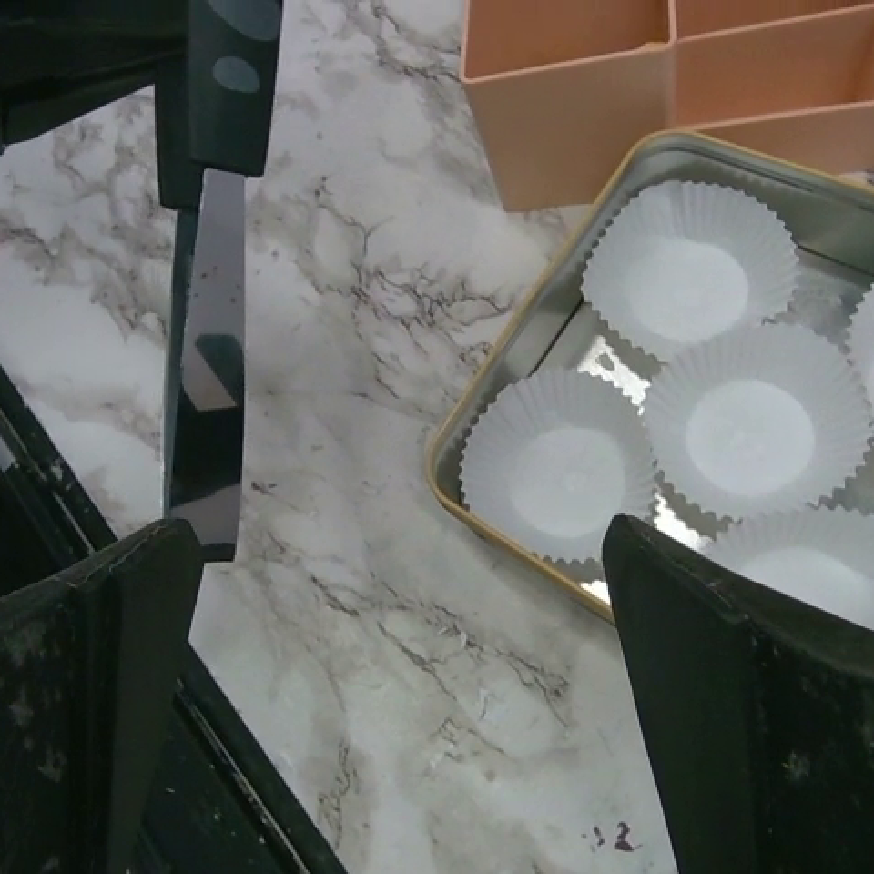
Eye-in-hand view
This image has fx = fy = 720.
Relative to the white paper cup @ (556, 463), does the gripper go toward or away from it when sliding slightly left in the camera's view?
[a] away from
[b] toward
[a]
On which side of the white paper cup, left or right as the camera sees it, should a brace go so it doesn't tip when the gripper pushes it sideways?
[a] right
[b] left
[a]
